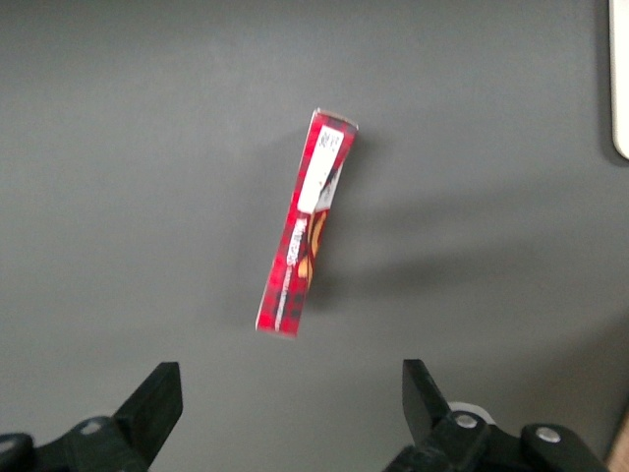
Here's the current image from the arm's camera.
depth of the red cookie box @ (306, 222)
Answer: 33.6 cm
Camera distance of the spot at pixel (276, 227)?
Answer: 44.6 cm
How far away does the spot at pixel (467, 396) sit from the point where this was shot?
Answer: 49.3 cm
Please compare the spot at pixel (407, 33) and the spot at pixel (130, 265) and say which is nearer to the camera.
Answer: the spot at pixel (407, 33)
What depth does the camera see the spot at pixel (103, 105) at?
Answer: 41.8 cm
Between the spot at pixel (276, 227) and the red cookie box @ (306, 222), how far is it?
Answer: 11.7 cm
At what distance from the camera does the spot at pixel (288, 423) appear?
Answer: 51.2 cm
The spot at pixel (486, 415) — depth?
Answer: 49.5 cm
